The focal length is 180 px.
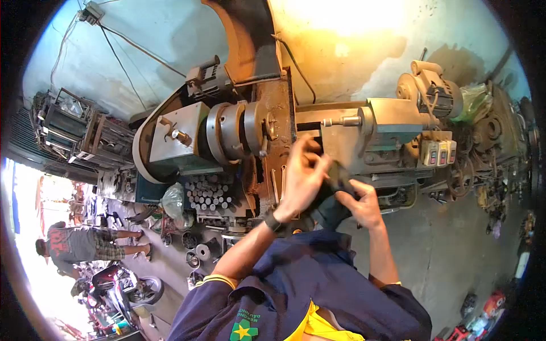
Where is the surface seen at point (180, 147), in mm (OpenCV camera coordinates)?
(-267, -68, 439)

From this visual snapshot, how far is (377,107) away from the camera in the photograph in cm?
36.2

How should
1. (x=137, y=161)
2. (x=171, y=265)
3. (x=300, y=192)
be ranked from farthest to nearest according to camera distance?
(x=171, y=265), (x=137, y=161), (x=300, y=192)

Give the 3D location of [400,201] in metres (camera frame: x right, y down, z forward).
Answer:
(0.908, 0.214, 1.014)

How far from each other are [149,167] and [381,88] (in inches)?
55.75

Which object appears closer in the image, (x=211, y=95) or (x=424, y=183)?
(x=211, y=95)

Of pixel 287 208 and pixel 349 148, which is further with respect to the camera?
pixel 349 148

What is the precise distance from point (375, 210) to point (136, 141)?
70.8 cm

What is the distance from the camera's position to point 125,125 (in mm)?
1354

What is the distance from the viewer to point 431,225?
1.01 m

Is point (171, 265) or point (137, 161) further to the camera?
point (171, 265)

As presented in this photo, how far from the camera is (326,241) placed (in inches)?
18.29

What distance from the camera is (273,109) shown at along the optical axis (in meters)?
0.68

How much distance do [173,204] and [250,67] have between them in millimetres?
924

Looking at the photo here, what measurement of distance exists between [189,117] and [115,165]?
1067mm

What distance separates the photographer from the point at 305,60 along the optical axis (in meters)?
0.87

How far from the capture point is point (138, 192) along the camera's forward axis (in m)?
0.82

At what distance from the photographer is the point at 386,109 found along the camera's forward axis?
1.162 ft

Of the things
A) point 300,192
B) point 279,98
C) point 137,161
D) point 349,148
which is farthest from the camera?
point 279,98

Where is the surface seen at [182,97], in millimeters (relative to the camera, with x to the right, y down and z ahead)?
(-419, -341, 662)

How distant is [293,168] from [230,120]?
0.721 ft

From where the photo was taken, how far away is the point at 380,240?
1.009 feet

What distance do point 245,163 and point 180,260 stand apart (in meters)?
1.74
